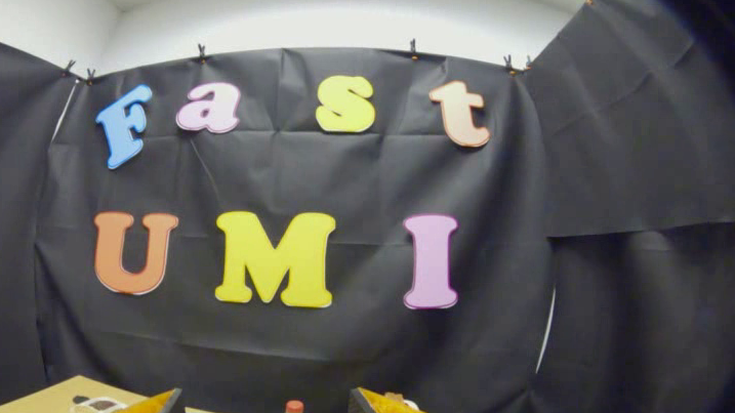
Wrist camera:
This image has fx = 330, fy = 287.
Along the camera's viewing axis, point (41, 217) is 80.4 cm out.
Point (291, 365) sits 83.1 cm from the camera.
The depth of point (116, 275) is 84.0 cm.
The straight-line distance between point (87, 334) and point (258, 237) is 74.0 cm.
From where the picture was taken, point (288, 166) is about 104.7 cm away.
Along the optical axis, point (98, 110) is offset behind point (87, 334) by 33.3 cm.
